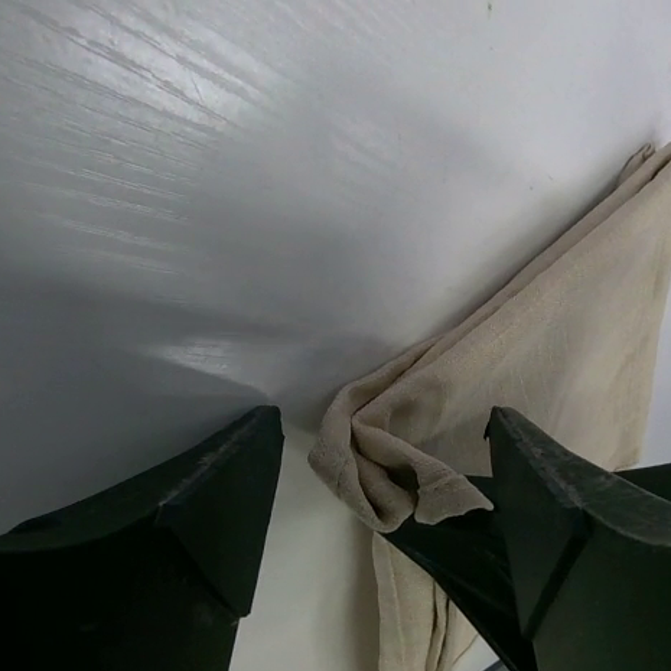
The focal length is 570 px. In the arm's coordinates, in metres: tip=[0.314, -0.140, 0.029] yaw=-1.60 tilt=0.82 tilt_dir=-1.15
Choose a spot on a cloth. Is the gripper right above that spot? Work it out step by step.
Cloth: pixel (557, 347)
Where the gripper would land: (332, 380)
Offset right in the image ≈ 0.107 m
Offset up in the image ≈ -0.031 m, ignoring height (the point only appears above the landing spot because of the viewpoint)
Image right, in the arm's axes = (cos(yaw), sin(yaw)) = (cos(-1.60), sin(-1.60)) = (-0.029, -1.000)
Image up, in the arm's axes = (-sin(yaw), cos(yaw)) = (1.000, -0.029)
Move = offset right × image right + offset up × image up = 0.107 × (-0.029, -1.000) + (-0.031) × (1.000, -0.029) = (-0.034, -0.106) m
New position = tip + move = (0.314, -0.140) + (-0.034, -0.106) = (0.280, -0.246) m
Distance to move = √((-0.034)² + (-0.106)²) = 0.111 m
Lined up (within 0.02 m)? 0.111 ≥ 0.02, so no
